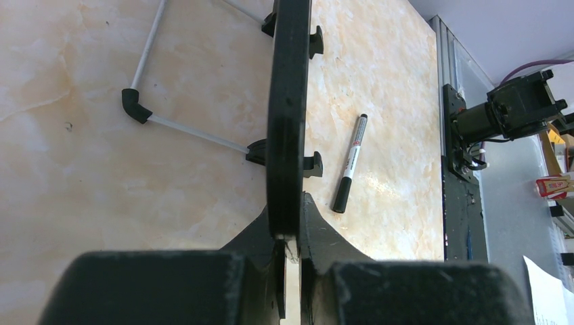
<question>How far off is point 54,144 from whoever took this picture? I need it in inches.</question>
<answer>The depth is 7in.</answer>
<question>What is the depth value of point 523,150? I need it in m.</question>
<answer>0.79m or so.</answer>
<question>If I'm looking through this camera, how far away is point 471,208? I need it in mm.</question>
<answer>The depth is 488mm.</answer>
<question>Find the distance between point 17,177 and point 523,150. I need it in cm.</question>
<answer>Best guess: 101cm.</answer>
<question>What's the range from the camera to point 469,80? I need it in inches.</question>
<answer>Depth: 27in.</answer>
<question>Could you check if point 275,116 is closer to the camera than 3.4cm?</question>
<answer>Nope.</answer>
